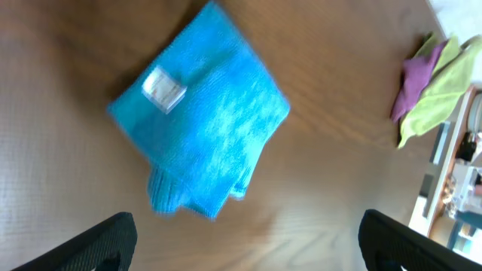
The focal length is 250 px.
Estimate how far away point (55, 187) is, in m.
0.177
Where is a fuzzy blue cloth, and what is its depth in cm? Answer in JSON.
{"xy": [201, 142], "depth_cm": 19.0}
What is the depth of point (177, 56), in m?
0.192
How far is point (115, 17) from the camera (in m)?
0.178
